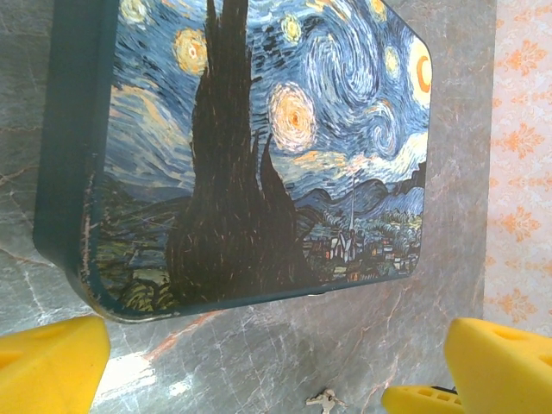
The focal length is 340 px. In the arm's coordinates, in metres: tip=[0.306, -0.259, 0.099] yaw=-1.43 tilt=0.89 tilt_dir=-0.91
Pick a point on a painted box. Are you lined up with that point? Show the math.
Painted box: pixel (235, 144)
Spot straight below the gripper: (244, 321)
Error right in the picture ≈ -0.003 m
Error up in the picture ≈ 0.053 m
Picture right, in the arm's axes = (cos(yaw), sin(yaw)) = (cos(-1.43), sin(-1.43)) = (0.140, -0.990)
Picture up, in the arm's axes = (-sin(yaw), cos(yaw)) = (0.990, 0.140)
Move = error right * picture right + error up * picture up = -0.003 * (0.140, -0.990) + 0.053 * (0.990, 0.140) = (0.052, 0.010) m
Goal = tip + move = (0.306, -0.259) + (0.052, 0.010) = (0.358, -0.249) m
Distance to move = sqrt(0.052^2 + 0.010^2) = 0.053 m
Lined up (within 0.02 m)? 0.053 >= 0.02, so no
